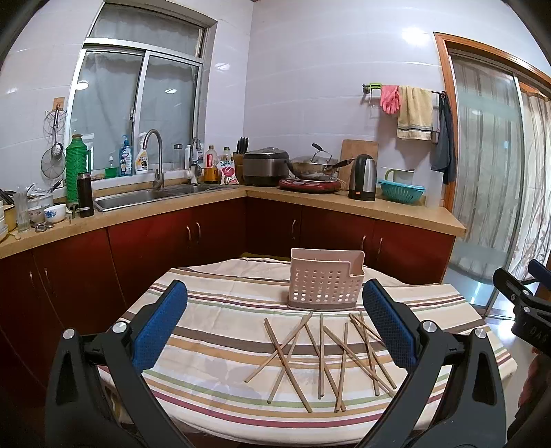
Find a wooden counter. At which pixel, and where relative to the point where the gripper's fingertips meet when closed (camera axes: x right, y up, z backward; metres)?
(344,203), offset (0.307, 0.121, -0.787)

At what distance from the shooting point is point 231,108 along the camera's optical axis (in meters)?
1.67

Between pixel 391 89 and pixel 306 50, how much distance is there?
81.7 centimetres

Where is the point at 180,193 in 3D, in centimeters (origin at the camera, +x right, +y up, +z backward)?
(-49.4, 15.1, -101.2)

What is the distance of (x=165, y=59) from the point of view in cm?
115.0

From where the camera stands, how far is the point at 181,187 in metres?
1.23

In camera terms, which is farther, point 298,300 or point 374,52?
point 374,52

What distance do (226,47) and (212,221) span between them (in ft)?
5.36

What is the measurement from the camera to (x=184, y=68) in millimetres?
1362

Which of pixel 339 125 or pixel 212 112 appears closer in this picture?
pixel 339 125

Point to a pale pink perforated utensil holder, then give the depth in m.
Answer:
(325, 284), 0.480 m

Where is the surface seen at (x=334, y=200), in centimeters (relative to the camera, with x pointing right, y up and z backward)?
(27.3, 10.7, -97.0)

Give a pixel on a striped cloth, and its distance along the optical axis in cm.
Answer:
(213,331), 41.5 cm

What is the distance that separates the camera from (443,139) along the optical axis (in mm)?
893

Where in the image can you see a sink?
(137, 198)

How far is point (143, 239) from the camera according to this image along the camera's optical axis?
0.73 meters

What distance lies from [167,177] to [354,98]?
1.43 meters

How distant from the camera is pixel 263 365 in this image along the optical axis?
335mm

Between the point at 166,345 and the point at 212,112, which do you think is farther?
the point at 212,112

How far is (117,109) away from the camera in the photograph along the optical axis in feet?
3.30

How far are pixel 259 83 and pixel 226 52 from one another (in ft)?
1.50
